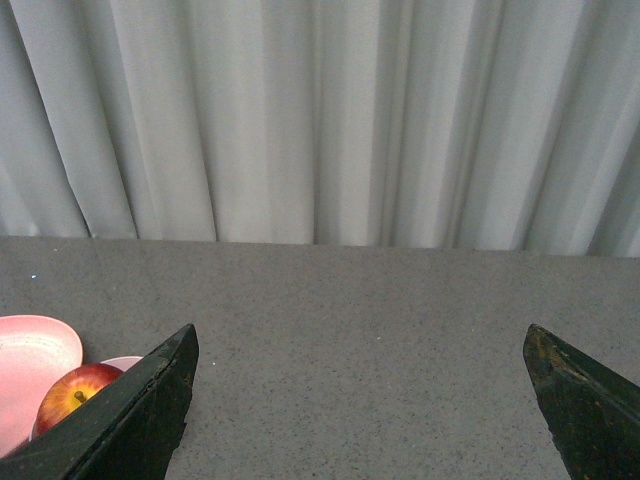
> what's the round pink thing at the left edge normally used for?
holding or serving food
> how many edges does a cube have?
a cube has 12 edges.
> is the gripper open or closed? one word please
open
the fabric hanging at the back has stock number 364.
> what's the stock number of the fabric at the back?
stock number 364
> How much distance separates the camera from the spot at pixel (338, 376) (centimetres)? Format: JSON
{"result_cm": 44.6}
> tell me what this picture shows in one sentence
a red and yellow apple and some pink dishware sit at the left of a grey surface, with a pale curtain behind and two black gripper fingers in front.
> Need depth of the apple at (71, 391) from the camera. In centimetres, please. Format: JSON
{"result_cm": 32.4}
